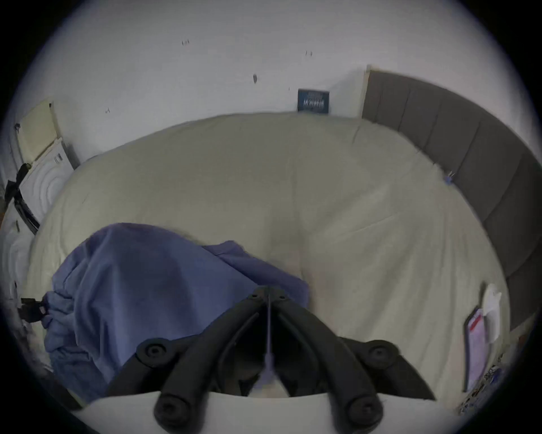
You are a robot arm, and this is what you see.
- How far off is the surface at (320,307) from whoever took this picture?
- I'd estimate 0.133m.
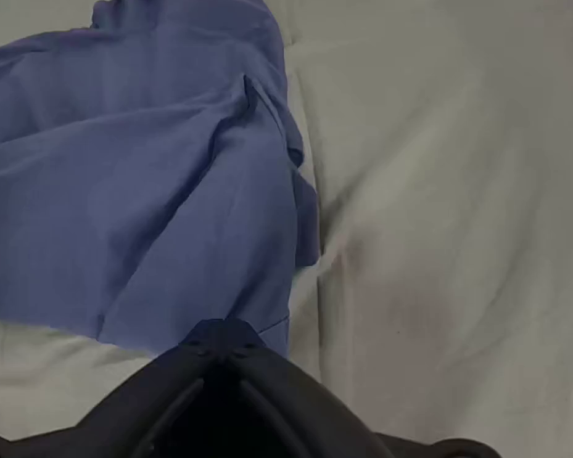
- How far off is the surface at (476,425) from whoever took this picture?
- I'd estimate 0.146m.
